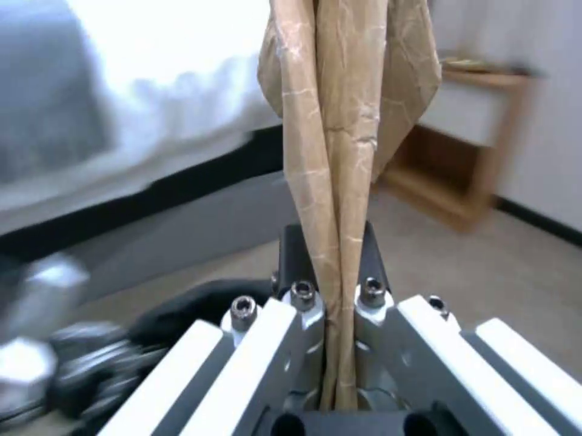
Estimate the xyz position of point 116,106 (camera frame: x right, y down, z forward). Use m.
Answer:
(-0.356, -0.173, 0.596)

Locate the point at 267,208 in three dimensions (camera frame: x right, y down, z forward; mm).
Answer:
(-86, -31, 1015)

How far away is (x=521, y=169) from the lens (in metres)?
1.226

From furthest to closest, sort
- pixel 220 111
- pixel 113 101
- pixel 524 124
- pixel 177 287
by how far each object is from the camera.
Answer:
pixel 524 124 → pixel 177 287 → pixel 220 111 → pixel 113 101

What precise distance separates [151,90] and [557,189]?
56.65 inches

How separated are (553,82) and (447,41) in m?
0.422

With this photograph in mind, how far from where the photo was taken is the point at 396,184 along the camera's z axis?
133.6cm

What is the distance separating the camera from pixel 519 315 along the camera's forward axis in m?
0.883

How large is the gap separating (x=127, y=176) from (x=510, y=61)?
1414 mm

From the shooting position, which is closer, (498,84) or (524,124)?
(498,84)

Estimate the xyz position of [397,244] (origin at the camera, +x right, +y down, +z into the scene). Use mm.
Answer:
(392, 70, 1101)

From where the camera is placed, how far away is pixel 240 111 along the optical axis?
788 millimetres

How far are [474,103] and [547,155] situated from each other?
16.09 inches

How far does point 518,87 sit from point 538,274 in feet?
1.621

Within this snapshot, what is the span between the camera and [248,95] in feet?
2.594

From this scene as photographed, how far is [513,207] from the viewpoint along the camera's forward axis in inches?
50.12

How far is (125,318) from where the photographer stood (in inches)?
31.29

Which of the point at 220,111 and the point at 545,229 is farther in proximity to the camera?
the point at 545,229

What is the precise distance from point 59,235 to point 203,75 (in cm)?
43.5

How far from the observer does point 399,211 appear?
4.165 feet

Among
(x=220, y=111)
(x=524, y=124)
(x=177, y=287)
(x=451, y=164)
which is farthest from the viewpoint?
(x=451, y=164)

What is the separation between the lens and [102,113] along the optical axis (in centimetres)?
58.2

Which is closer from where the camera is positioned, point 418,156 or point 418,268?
point 418,268
